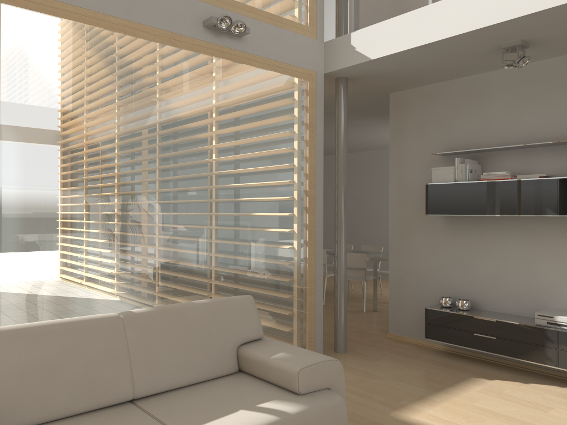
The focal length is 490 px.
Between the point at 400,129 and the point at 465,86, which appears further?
the point at 400,129

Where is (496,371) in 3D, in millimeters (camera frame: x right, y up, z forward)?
(1859, -1381, 4276)

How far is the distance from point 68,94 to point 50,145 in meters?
0.35

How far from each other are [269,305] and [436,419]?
5.27 ft

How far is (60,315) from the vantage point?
311cm

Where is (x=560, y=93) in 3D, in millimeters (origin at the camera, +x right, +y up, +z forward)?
(2334, 1000, 4135)

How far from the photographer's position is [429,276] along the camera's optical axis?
507cm

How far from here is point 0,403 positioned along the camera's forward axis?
2.08 metres

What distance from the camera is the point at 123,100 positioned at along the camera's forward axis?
3.38m

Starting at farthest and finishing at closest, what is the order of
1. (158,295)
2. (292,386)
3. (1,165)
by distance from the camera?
1. (158,295)
2. (1,165)
3. (292,386)

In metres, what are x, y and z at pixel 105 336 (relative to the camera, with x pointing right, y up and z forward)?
(-0.89, -0.62, 2.45)

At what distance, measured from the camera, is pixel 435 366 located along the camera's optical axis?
14.5 ft

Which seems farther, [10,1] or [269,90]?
[269,90]

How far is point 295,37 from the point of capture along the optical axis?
444cm

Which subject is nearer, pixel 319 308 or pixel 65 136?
pixel 65 136

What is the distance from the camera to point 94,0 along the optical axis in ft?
10.7

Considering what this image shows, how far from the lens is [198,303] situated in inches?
113

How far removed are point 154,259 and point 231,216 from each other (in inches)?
29.3

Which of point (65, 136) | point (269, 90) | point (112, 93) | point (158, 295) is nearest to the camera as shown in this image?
point (65, 136)

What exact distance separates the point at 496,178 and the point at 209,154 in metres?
2.48

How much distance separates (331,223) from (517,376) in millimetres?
7265

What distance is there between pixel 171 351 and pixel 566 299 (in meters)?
3.30

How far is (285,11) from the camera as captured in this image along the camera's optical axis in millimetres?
4368
